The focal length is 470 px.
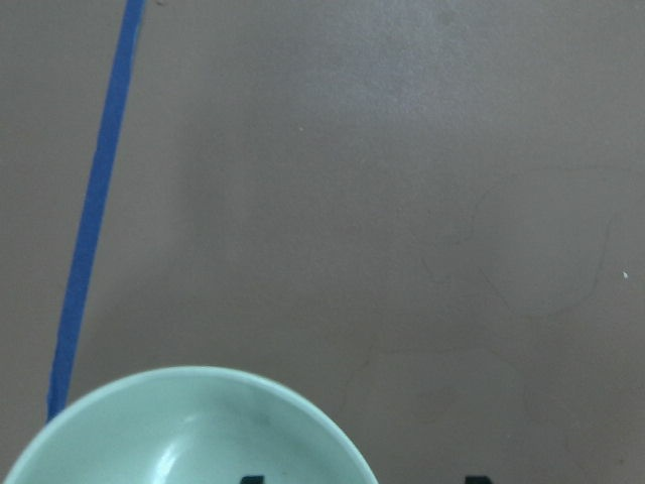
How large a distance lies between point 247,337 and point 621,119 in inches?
7.86

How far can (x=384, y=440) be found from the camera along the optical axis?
0.675ft

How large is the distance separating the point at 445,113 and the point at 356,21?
61 millimetres

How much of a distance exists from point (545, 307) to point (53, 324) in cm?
22.3

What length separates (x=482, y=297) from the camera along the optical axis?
0.210m

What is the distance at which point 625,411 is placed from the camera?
0.206 meters

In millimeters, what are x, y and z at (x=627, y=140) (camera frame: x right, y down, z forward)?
(141, -46, 215)

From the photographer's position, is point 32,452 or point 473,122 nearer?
point 32,452

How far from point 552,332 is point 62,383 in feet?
0.728

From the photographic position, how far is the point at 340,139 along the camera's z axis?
0.710ft

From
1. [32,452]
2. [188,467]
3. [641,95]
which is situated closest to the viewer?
[32,452]

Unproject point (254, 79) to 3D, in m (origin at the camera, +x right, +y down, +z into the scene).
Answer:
(-0.032, -0.076, 0.219)

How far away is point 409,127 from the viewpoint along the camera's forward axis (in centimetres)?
21.6

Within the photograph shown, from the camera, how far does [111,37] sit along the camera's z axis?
0.727 ft

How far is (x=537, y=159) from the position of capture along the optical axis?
0.703 ft

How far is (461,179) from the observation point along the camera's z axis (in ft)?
0.703

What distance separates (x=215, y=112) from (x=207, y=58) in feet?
0.086

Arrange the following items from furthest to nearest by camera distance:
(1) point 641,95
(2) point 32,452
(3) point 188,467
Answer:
1. (1) point 641,95
2. (3) point 188,467
3. (2) point 32,452

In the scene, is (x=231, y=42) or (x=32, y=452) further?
(x=231, y=42)

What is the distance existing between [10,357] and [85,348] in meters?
0.035

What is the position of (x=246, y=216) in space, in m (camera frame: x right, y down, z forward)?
(-0.035, -0.011, 0.214)

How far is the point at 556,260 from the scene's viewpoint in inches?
8.31
